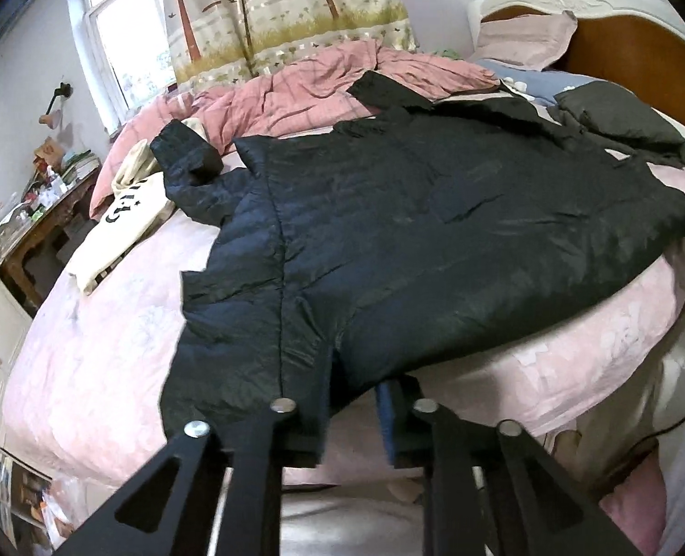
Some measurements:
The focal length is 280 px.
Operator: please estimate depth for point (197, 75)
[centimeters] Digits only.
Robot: 92.3
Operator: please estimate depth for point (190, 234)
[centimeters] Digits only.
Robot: 38.3
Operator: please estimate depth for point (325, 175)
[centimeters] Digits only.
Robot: 33.1
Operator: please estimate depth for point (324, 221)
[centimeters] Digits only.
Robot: 25.4
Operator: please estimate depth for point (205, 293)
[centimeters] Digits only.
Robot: 21.5
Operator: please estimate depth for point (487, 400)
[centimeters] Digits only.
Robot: 12.9
